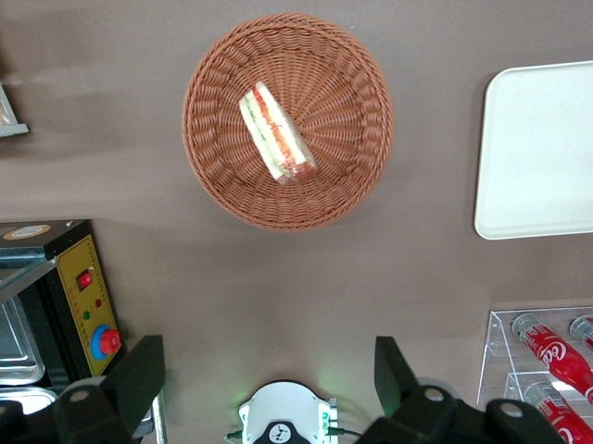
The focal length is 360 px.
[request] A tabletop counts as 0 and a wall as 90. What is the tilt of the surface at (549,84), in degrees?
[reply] 1 deg.
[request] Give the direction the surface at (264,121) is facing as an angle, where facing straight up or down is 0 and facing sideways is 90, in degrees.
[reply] 47 deg.
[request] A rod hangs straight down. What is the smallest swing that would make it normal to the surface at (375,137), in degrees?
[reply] 65 deg.
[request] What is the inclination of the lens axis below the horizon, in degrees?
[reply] 70 deg.
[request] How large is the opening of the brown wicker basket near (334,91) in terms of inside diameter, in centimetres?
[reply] 27.3 centimetres.
